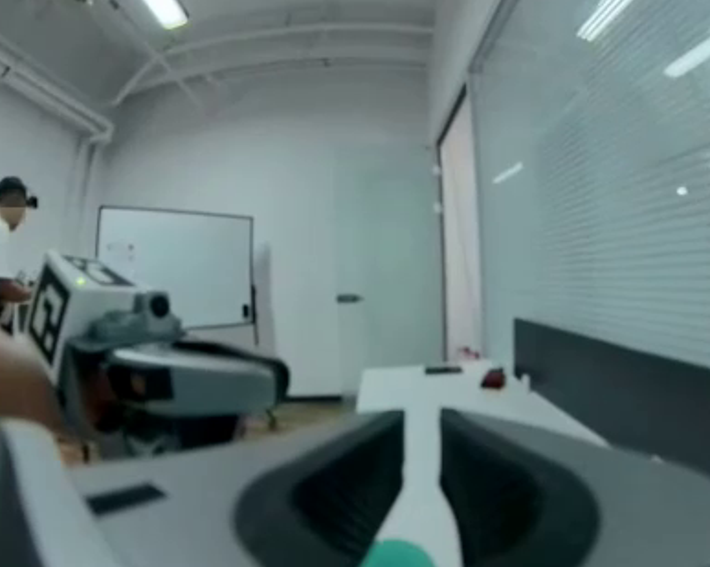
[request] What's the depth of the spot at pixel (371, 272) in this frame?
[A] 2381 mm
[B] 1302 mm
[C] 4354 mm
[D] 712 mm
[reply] [A]
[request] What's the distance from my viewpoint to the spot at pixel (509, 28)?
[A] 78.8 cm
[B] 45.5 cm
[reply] [A]
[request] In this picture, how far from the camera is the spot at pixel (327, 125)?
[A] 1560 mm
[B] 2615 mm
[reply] [B]
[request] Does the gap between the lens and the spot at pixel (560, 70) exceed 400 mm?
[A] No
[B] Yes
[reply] [B]
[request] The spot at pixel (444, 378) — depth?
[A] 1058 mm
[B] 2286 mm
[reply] [A]
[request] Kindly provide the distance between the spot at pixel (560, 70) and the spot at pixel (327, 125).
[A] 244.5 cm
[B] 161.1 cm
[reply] [A]
